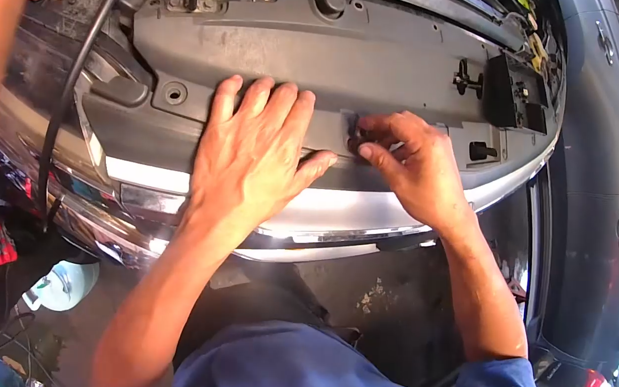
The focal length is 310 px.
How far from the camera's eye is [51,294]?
64.1cm

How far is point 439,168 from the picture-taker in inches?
10.13

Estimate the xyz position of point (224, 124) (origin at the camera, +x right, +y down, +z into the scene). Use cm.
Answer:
(-6.9, -5.7, 23.8)

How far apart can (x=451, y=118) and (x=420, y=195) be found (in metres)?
0.249

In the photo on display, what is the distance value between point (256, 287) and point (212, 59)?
0.495 meters

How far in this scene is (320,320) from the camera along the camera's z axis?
0.530 m

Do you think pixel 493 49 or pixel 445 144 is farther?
pixel 493 49

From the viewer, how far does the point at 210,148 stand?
238mm

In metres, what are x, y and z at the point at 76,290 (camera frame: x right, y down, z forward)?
(-0.732, 0.300, 0.721)

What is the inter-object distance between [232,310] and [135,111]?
1.420 feet

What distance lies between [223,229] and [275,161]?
69mm

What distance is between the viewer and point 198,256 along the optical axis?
23.3cm

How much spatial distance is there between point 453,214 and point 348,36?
229 millimetres

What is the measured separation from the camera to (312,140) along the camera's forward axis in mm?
293

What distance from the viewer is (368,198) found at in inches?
16.59

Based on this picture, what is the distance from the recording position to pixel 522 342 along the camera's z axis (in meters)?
0.268

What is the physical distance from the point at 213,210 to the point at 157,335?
0.125 metres

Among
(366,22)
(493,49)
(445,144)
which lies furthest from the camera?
(493,49)

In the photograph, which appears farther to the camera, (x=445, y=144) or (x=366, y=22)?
(x=366, y=22)

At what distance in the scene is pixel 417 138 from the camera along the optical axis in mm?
260

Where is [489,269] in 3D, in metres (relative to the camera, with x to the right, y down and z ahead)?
(0.192, 0.075, 0.273)

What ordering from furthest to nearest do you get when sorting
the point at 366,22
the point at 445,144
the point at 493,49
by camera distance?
the point at 493,49 > the point at 366,22 > the point at 445,144
